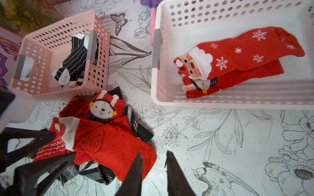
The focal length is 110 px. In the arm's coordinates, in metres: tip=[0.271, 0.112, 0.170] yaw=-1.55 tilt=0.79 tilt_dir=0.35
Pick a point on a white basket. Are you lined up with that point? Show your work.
White basket: pixel (156, 76)
Spot straight below the gripper: (176, 140)
Offset right in the image ≈ -0.022 m
Offset up in the image ≈ 0.108 m
Image right, in the arm's axes = (cos(yaw), sin(yaw)) = (cos(-1.55), sin(-1.55)) = (0.021, -1.000)
Image up, in the arm's axes = (-sin(yaw), cos(yaw)) = (1.000, 0.021)
Move = offset right × image right + offset up × image up = -0.022 × (0.021, -1.000) + 0.108 × (1.000, 0.021) = (0.108, 0.024) m
Goal = tip + move = (0.271, 0.112) + (0.108, 0.024) = (0.379, 0.136) m
Distance to move = √(0.108² + 0.024²) = 0.111 m
Lined up (within 0.02 m)? 0.111 ≥ 0.02, so no
